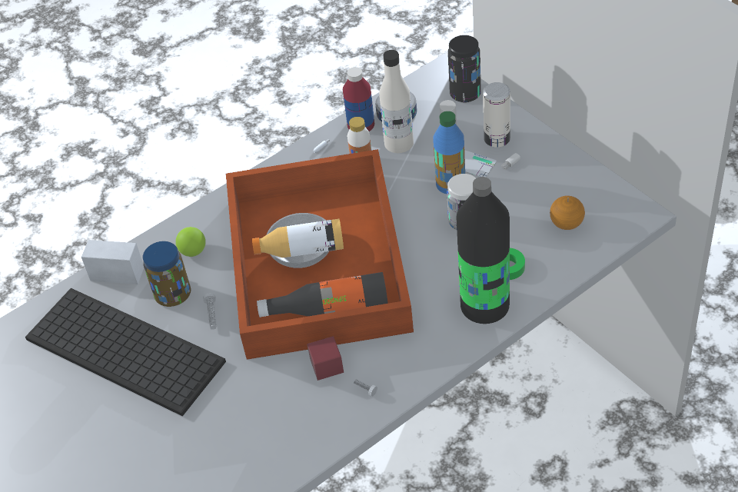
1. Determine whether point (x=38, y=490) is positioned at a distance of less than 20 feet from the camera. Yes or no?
Yes
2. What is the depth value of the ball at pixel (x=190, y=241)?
7.6 feet
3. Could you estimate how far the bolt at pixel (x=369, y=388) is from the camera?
6.9 feet
